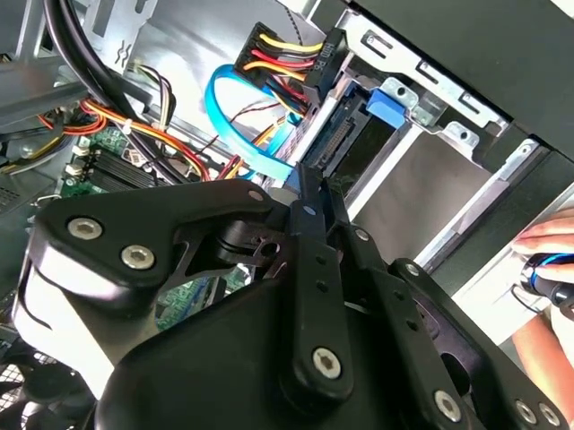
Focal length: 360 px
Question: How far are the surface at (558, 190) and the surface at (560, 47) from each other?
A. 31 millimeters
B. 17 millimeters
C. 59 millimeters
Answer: C

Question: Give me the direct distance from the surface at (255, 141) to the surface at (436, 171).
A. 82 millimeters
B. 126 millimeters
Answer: B

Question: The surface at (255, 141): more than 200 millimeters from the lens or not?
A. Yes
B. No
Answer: A

